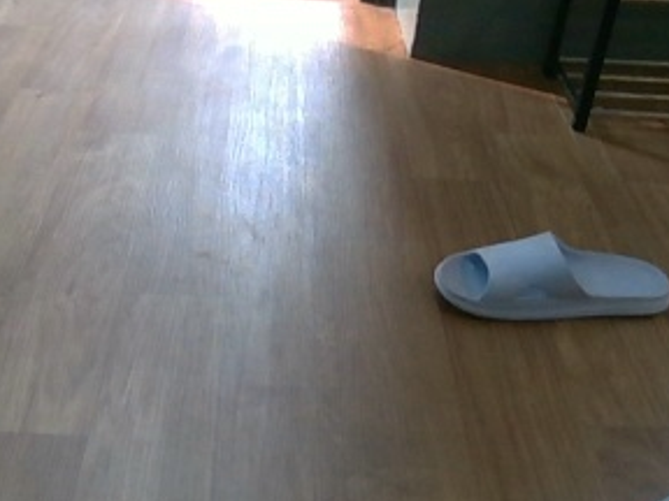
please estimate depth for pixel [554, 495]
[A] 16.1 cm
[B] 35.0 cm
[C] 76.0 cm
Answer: [C]
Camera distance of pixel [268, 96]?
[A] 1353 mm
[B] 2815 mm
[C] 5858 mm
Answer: [A]
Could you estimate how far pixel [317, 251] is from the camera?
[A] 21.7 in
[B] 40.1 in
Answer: [B]
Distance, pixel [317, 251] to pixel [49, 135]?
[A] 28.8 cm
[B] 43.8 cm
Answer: [B]
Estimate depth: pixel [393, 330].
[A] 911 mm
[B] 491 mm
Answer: [A]
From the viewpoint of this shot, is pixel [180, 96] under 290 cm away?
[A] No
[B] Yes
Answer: [B]
